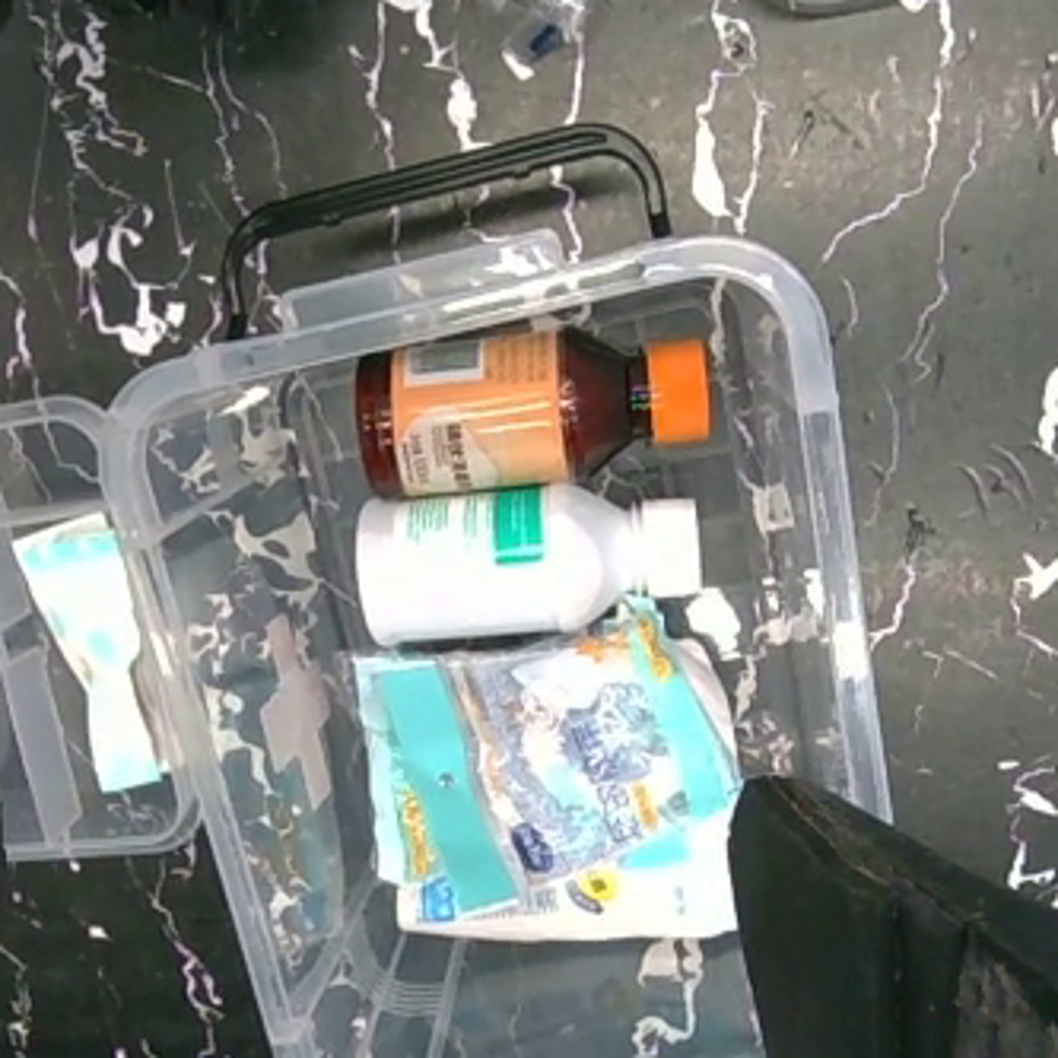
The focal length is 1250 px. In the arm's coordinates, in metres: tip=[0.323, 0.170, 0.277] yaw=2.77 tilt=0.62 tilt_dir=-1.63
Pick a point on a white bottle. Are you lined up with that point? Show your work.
White bottle: at (532, 557)
Spot straight below the gripper: (554, 492)
Error right in the image ~ -0.005 m
Error up in the image ~ -0.017 m
Image right, in the arm's axes = (cos(yaw), sin(yaw)) = (cos(2.77), sin(2.77)) = (-0.932, 0.363)
Image up, in the arm's axes = (-sin(yaw), cos(yaw)) = (-0.363, -0.932)
Move = error right * image right + error up * image up = -0.005 * (-0.932, 0.363) + (-0.017) * (-0.363, -0.932) = (0.011, 0.014) m
Target = tip + move = (0.323, 0.170) + (0.011, 0.014) = (0.334, 0.184) m
Distance to move = sqrt(0.011**2 + 0.014**2) = 0.018 m
Lined up (within 0.02 m)? 0.018 < 0.02, so yes
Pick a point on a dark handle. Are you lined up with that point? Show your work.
Dark handle: at (446, 176)
Spot straight below the gripper: (554, 492)
Error right in the image ~ -0.039 m
Error up in the image ~ 0.089 m
Image right, in the arm's axes = (cos(yaw), sin(yaw)) = (cos(2.77), sin(2.77)) = (-0.932, 0.363)
Image up, in the arm's axes = (-sin(yaw), cos(yaw)) = (-0.363, -0.932)
Move = error right * image right + error up * image up = -0.039 * (-0.932, 0.363) + 0.089 * (-0.363, -0.932) = (0.004, -0.097) m
Target = tip + move = (0.323, 0.170) + (0.004, -0.097) = (0.327, 0.073) m
Distance to move = sqrt(0.004**2 + (-0.097)**2) = 0.097 m
Lined up (within 0.02 m)? 0.097 >= 0.02, so no
